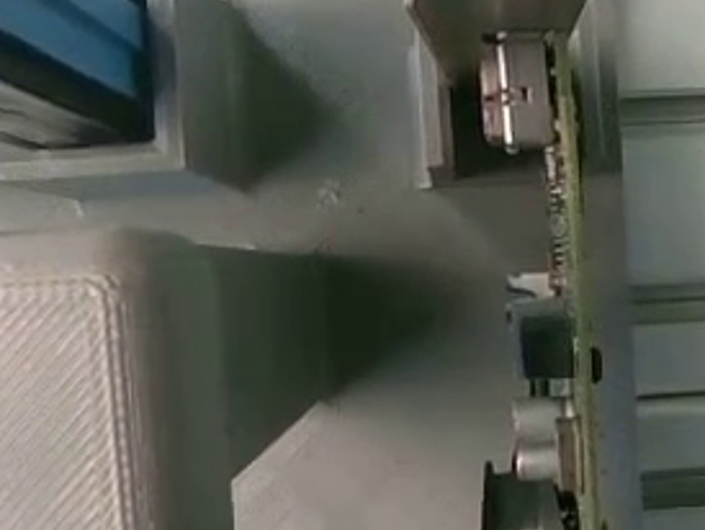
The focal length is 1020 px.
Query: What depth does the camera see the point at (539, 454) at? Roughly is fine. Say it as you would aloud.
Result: Fourteen centimetres.
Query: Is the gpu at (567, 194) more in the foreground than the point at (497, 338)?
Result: Yes.
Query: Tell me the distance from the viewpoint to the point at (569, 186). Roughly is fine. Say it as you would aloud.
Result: Thirteen centimetres.
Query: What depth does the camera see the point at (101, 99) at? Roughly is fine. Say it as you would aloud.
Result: Sixteen centimetres.
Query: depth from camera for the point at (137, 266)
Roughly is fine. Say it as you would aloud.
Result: Seven centimetres.
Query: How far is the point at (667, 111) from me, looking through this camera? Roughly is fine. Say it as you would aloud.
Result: Twenty-one centimetres.
